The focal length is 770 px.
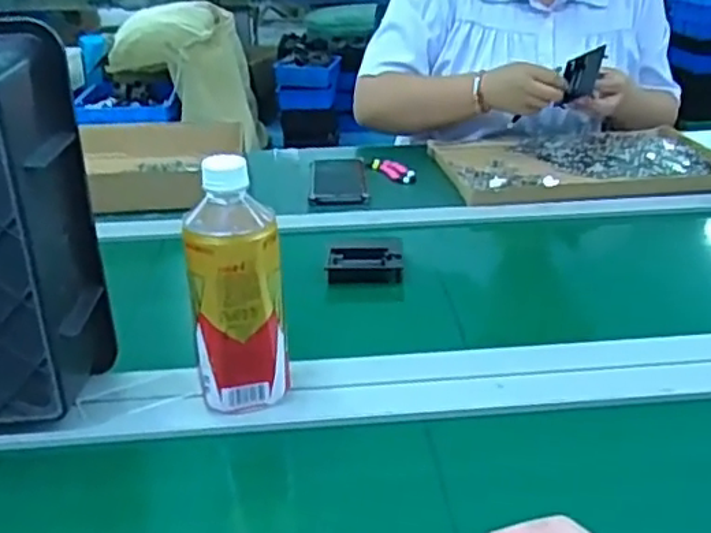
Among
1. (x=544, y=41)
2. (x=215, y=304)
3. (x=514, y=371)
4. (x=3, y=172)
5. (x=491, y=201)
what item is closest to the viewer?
(x=3, y=172)

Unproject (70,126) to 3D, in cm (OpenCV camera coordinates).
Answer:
(-19.8, -9.7, 53.4)

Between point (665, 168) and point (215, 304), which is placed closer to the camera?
point (215, 304)

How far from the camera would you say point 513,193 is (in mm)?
978

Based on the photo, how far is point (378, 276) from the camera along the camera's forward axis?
0.779 meters

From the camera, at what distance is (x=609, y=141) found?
3.827 ft

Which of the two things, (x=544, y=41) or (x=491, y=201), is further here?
(x=544, y=41)

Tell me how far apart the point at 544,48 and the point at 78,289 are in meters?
0.921

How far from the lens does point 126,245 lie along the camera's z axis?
82.7cm

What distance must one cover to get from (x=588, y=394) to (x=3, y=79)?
0.458m

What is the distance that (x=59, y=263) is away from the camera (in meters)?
0.526

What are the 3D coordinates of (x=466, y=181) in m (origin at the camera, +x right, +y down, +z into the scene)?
(0.149, -0.114, 1.024)

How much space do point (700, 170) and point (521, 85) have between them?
10.76 inches

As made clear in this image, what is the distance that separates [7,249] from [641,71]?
1.112m

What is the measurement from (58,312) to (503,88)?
0.786 metres

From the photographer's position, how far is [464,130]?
4.204 ft

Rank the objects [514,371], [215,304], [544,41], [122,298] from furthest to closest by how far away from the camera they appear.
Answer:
[544,41] → [122,298] → [514,371] → [215,304]

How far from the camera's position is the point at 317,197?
0.988m

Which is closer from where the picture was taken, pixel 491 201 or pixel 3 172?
pixel 3 172

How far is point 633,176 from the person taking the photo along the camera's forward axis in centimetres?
103.2

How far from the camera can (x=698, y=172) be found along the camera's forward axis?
104.1 cm

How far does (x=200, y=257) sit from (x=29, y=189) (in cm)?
11.4

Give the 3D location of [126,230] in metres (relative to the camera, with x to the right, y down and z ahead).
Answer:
(-0.256, -0.040, 0.859)
